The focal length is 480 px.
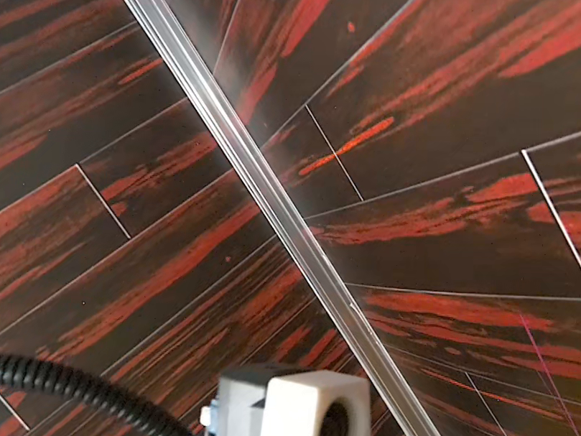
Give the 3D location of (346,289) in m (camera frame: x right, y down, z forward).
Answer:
(0.089, 0.105, 0.732)

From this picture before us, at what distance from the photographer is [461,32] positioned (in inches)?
11.99

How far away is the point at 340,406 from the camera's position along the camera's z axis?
14.2 cm

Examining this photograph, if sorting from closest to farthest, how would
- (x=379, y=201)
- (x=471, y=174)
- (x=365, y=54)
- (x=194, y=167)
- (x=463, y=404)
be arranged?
1. (x=471, y=174)
2. (x=365, y=54)
3. (x=379, y=201)
4. (x=463, y=404)
5. (x=194, y=167)

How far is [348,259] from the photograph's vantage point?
654 millimetres

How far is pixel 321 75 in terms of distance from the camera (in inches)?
18.14

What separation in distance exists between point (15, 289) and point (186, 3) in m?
0.401

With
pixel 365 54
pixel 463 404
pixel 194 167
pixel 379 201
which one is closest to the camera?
pixel 365 54

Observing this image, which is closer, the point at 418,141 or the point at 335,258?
the point at 418,141

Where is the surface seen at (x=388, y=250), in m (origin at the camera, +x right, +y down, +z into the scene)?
(0.113, 0.036, 0.537)

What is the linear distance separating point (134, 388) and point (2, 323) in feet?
0.591

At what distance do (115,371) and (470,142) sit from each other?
21.27 inches

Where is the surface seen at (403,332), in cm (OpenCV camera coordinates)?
(15.9, 14.9, 64.4)

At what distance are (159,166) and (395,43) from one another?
0.446 meters

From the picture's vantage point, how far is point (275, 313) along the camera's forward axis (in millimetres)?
746

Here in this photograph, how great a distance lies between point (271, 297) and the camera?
0.746m

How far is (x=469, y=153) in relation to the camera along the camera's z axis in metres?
0.353

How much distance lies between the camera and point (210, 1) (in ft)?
1.887

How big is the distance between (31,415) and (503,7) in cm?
66.3

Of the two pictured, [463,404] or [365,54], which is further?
[463,404]

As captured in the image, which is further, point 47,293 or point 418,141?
point 47,293

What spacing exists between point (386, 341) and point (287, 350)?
0.506 ft

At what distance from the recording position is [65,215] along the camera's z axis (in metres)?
0.663
